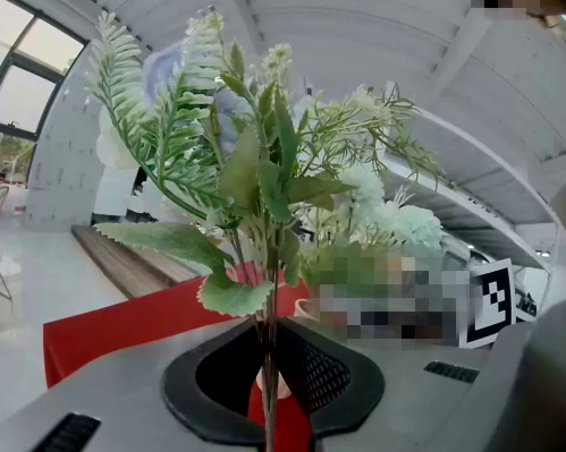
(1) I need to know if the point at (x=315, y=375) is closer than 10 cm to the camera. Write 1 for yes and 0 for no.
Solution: 1
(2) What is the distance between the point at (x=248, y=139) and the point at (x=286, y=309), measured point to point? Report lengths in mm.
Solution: 429 mm.
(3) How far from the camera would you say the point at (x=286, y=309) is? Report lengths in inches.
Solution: 17 in.
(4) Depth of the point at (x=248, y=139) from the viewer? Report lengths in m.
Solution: 0.09 m.
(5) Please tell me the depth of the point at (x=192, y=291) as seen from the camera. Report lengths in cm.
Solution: 35 cm.
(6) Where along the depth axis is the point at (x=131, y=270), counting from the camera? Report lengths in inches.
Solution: 47 in.
